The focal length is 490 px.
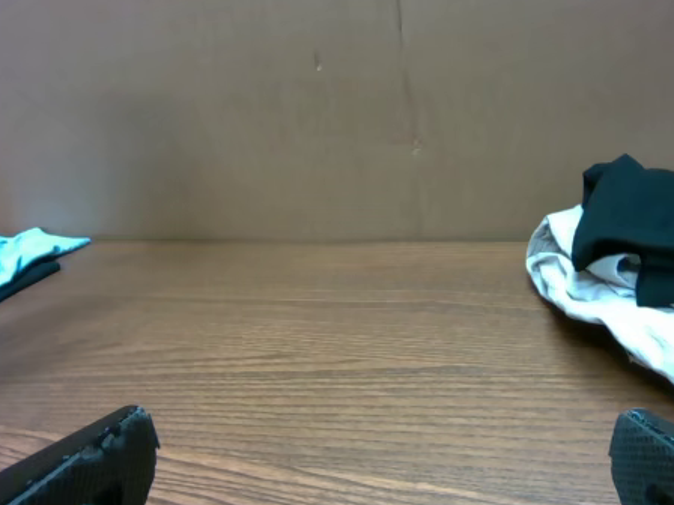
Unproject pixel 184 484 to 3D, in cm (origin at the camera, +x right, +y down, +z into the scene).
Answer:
(-10.2, 15.7, 33.7)

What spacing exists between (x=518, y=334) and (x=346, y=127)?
12.66 inches

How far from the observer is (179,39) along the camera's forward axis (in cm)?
60.7

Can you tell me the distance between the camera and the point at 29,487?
0.219ft

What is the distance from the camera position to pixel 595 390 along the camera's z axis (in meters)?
0.351

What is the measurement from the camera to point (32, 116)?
74.1 cm

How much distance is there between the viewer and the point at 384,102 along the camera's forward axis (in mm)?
569

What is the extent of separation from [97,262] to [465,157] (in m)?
0.547

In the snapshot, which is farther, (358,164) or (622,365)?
(358,164)

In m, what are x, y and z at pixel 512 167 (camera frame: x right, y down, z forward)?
(0.209, -0.101, 0.563)

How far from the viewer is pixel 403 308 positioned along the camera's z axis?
1.641 ft

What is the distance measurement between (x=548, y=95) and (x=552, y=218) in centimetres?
14.3

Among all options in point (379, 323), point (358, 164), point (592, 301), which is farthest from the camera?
point (358, 164)

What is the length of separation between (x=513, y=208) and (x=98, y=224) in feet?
2.100

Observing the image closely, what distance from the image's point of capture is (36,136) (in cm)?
75.9

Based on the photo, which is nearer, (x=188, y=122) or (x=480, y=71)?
(x=480, y=71)

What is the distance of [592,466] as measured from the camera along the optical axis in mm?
292

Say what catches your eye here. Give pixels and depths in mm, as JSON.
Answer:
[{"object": "brown cardboard wall", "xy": [355, 108], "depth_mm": 584}]
